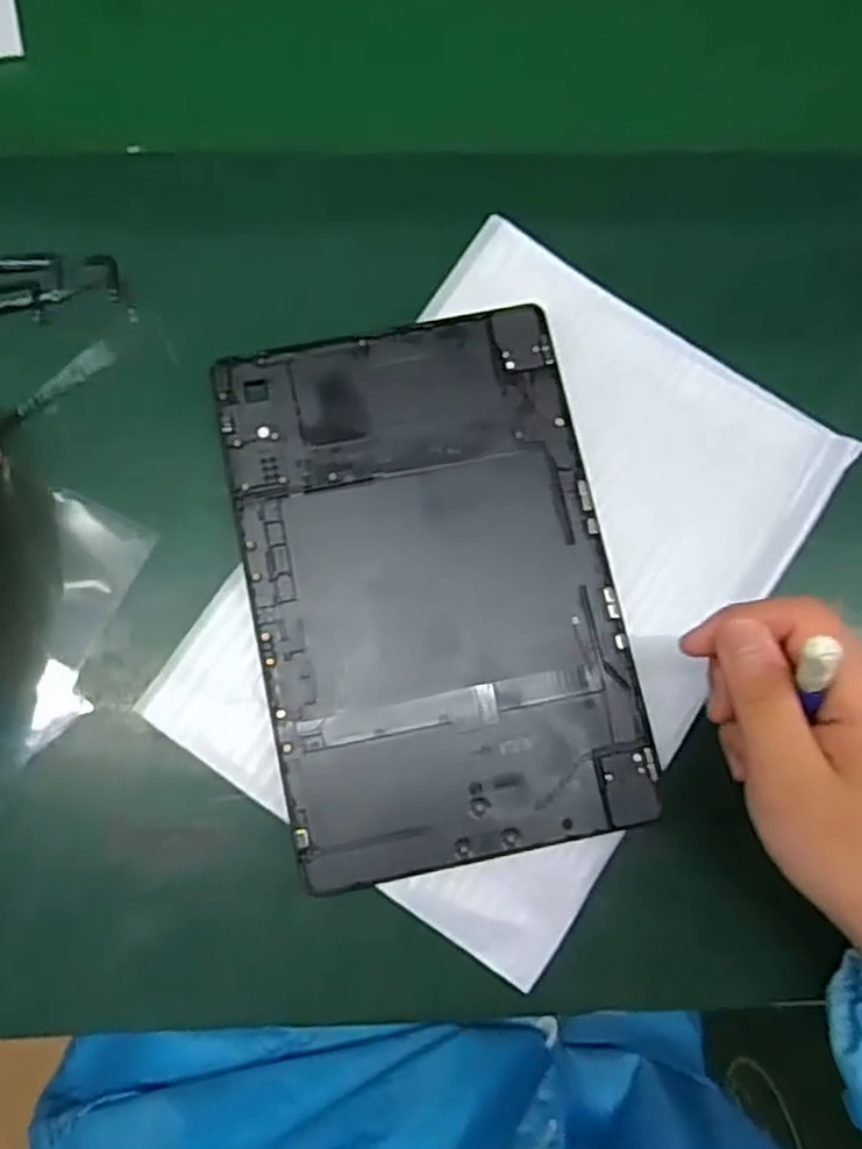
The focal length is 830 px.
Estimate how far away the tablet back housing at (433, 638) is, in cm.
36.2
